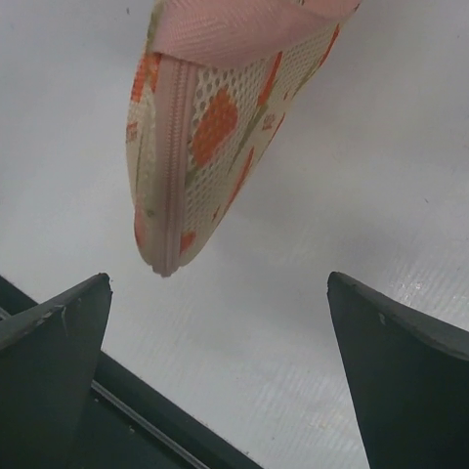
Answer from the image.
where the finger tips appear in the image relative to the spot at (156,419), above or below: Above.
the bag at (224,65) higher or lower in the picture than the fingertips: Higher.
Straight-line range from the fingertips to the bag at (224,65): 0.08 metres.
